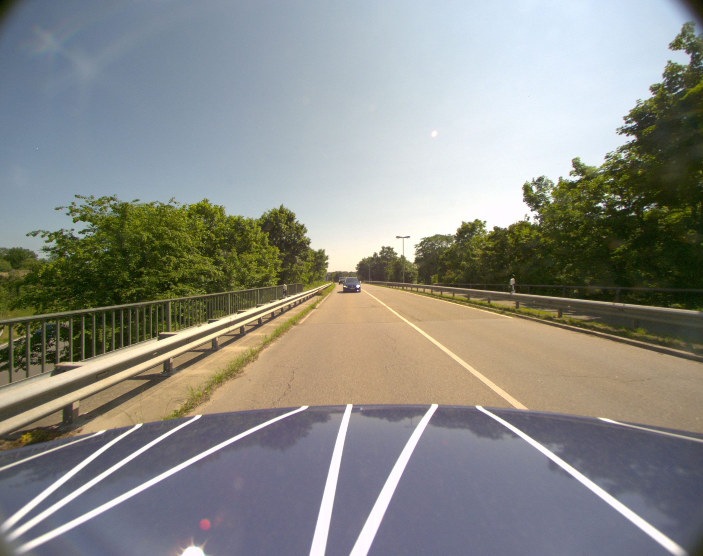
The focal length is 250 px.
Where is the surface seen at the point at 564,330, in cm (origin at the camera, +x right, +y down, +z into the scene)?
(593, 147, 703)

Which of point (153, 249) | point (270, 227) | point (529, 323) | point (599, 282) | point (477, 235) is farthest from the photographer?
point (477, 235)

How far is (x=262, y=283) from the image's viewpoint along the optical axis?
14.4 metres

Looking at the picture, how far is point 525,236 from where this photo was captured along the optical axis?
2134 cm

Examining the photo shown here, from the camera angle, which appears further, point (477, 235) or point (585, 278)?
point (477, 235)

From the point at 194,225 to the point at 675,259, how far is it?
19704 mm

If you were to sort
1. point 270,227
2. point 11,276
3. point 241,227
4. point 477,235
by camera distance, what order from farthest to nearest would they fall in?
point 11,276 > point 477,235 > point 270,227 > point 241,227

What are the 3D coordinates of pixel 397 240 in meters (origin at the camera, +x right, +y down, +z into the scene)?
(5.56, -4.50, 30.58)

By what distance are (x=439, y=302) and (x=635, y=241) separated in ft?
29.9

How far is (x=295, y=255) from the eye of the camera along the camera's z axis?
26733mm

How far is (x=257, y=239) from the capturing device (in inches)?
616

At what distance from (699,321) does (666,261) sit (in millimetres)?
2133

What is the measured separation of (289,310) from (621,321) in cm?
1089

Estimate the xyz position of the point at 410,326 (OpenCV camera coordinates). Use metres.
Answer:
(2.07, 1.71, 8.92)

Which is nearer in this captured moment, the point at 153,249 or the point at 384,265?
the point at 153,249

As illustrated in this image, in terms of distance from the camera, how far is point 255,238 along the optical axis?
1548cm

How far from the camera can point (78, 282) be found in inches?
366

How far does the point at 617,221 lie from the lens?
11.6 m

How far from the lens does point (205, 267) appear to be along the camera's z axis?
1285 centimetres

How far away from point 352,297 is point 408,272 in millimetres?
30702

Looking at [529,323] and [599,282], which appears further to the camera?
[599,282]

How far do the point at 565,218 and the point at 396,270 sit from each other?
1602 inches

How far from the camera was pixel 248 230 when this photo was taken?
603 inches
